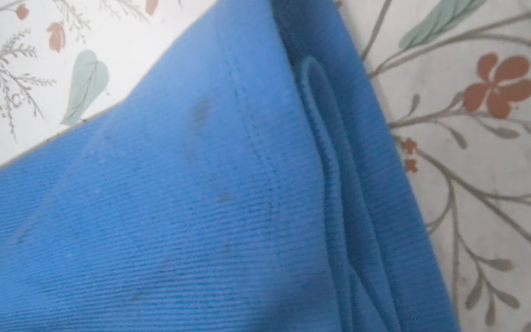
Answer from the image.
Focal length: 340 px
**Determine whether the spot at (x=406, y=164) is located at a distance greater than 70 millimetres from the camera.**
Yes

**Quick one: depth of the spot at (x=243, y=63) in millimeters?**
98 millimetres

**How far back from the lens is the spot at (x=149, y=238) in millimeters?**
119 millimetres

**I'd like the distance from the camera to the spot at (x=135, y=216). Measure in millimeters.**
122 millimetres

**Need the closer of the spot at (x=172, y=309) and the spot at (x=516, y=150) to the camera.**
The spot at (x=516, y=150)

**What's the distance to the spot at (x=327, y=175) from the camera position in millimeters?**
93 millimetres

